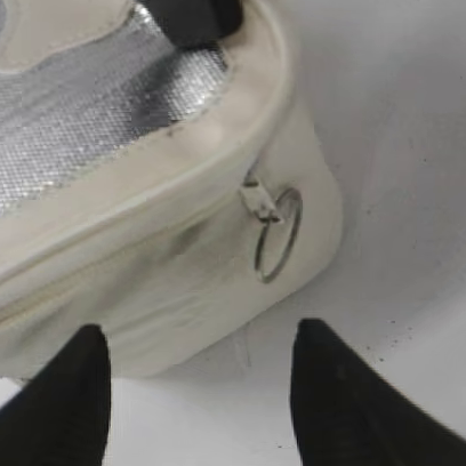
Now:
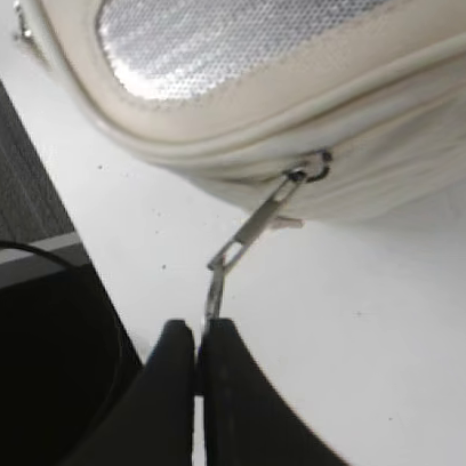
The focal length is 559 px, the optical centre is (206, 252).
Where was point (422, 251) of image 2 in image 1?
[214, 407]
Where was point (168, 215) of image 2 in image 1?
out of view
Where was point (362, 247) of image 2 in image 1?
[161, 407]
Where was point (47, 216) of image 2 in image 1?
out of view
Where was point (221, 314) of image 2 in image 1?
out of view
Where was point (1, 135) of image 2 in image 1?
out of view
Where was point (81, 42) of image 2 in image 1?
out of view
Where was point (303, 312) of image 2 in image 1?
out of view
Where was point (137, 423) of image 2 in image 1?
on the gripper
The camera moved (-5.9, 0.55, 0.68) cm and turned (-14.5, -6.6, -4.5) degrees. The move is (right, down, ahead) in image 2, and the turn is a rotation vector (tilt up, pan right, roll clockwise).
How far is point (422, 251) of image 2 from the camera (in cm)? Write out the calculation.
Match in image 1: (214, 407)
Lens distortion: small
With the camera's turn undone = (214, 407) rotated by (14.5, 6.6, 4.5) degrees = (271, 265)
Parallax in x = 271 - 422 = -151 px
Pixels from centre = 271 - 206 = 65 px
Depth = (focal length * move right - pixels from centre * move ahead) / parallax = (559 * (-5.9) - 65 * 0.68) / (-151) = (-3298.1 - 44.2) / (-151) = -3342.3 / (-151) = 22.1 cm
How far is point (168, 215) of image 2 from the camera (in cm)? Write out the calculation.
Match in image 1: out of view, so can't triangulate
Depth ≈ 27.2 cm
